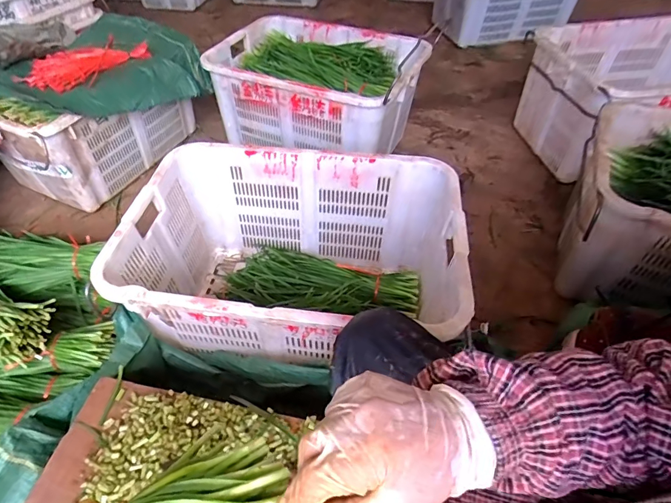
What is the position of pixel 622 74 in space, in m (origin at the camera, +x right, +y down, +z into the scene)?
(1.006, -0.624, 1.538)

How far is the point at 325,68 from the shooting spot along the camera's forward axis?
4.142 ft

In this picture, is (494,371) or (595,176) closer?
(494,371)

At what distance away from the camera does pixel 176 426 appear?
598 mm

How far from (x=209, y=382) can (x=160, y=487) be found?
0.57 m

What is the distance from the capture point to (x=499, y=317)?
1066mm

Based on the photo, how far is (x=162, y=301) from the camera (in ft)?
2.20

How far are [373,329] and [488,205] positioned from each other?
95.9cm

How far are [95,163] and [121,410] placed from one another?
2.910 feet

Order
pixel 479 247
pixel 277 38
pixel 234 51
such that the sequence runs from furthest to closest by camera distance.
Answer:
pixel 234 51
pixel 277 38
pixel 479 247

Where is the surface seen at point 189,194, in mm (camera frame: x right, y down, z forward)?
(-376, -147, 1016)

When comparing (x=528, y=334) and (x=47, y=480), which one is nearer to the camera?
(x=47, y=480)

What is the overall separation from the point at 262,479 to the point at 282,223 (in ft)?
2.80

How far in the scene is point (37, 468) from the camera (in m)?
0.62

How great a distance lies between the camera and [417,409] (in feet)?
0.93

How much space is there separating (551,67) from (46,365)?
5.495 feet

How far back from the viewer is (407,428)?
0.881 feet

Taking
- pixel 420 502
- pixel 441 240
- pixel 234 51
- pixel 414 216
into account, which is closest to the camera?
pixel 420 502

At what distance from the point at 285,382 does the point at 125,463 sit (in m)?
0.29

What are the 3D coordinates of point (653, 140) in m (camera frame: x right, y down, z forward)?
(0.813, -0.287, 1.129)

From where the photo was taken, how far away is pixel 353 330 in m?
0.55

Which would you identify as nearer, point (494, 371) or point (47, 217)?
point (494, 371)

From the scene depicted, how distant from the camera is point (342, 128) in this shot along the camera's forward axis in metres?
1.24
